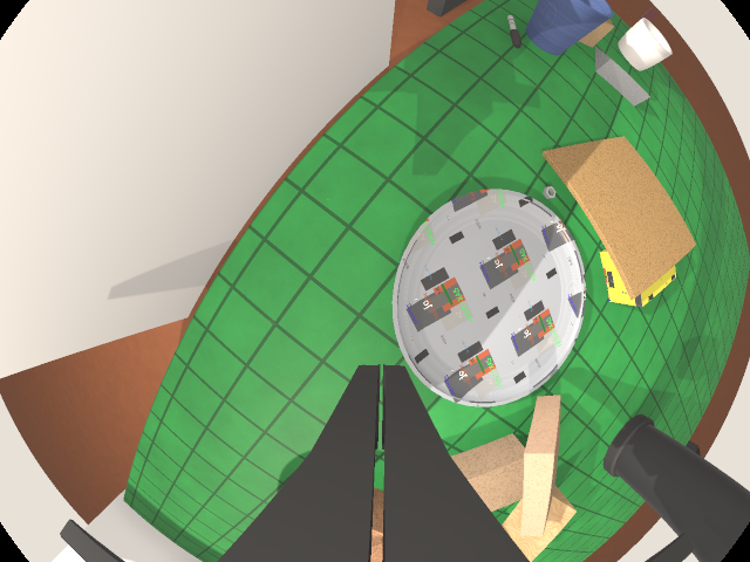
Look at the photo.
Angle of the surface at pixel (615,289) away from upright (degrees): 0 degrees
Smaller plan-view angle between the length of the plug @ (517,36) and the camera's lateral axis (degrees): 85 degrees
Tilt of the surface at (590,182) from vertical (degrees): 66 degrees
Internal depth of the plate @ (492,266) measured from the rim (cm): 1 cm
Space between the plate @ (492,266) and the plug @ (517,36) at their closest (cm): 17 cm
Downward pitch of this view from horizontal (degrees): 87 degrees
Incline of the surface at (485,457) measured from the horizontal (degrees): 90 degrees
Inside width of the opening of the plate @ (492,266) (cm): 16 cm
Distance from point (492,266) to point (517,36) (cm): 24 cm
